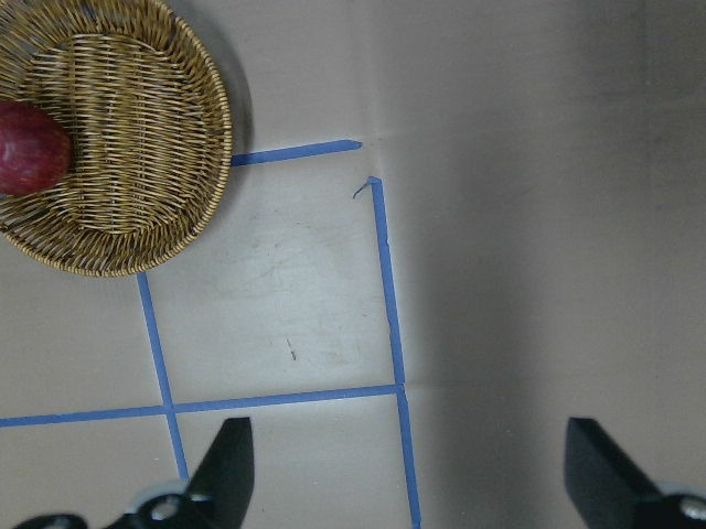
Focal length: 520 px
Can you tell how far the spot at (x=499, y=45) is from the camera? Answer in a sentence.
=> It's roughly 17.0 in from the lens.
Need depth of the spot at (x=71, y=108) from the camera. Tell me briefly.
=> About 18.1 in.
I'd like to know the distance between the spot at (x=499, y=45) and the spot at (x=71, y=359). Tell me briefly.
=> Estimated: 19.9 in.
